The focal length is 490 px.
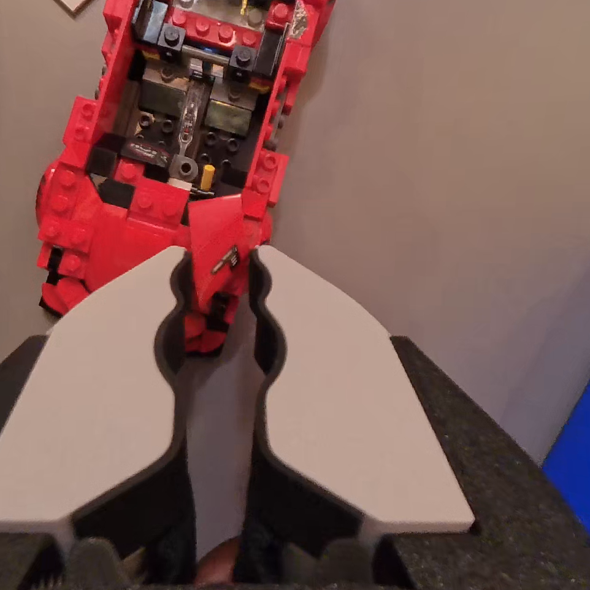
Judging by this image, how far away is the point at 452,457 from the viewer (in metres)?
0.077

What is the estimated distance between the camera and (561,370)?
194mm

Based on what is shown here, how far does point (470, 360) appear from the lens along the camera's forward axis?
18.8 cm

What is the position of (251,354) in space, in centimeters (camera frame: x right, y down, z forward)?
(-1.7, 2.1, 17.4)

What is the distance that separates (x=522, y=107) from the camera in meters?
0.196

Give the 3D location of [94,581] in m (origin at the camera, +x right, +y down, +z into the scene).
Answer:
(-0.023, 0.033, 0.055)

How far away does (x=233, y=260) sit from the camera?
14.5 cm

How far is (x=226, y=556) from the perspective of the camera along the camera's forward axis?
0.550 ft

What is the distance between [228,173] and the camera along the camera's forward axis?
157 mm

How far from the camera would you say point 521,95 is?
0.645ft

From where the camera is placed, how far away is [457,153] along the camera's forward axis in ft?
0.627
